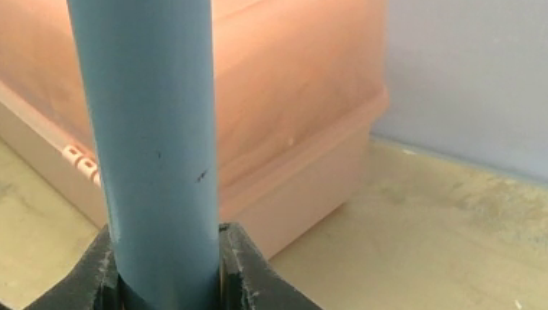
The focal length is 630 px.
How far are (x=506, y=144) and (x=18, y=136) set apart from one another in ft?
1.477

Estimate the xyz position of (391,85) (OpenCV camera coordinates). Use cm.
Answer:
(10.9, -6.6, 62.6)

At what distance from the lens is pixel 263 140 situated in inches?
15.28

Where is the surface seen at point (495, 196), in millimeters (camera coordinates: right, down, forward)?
(188, 37, 572)

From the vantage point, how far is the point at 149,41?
3.06 inches

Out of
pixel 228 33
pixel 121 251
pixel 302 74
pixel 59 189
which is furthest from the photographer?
pixel 59 189

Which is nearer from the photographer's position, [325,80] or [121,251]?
[121,251]

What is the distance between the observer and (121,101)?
0.270ft

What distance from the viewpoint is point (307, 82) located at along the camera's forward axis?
1.318 ft

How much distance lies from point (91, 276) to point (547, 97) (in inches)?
21.31

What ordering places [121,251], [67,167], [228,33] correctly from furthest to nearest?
[67,167], [228,33], [121,251]

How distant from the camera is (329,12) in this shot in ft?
1.301

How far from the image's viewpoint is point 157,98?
0.271 ft

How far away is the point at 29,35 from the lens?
16.50 inches

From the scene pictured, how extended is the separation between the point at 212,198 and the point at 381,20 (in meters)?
0.363

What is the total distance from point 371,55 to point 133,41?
38.3 cm

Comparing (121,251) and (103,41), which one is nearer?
(103,41)

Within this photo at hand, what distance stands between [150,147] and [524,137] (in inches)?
22.27

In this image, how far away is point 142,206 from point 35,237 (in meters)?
0.458

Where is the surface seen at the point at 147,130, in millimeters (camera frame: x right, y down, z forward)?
(-18, -3, 85)

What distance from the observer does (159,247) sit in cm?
9.7

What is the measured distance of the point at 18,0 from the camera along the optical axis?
1.372 feet

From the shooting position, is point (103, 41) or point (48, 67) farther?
point (48, 67)
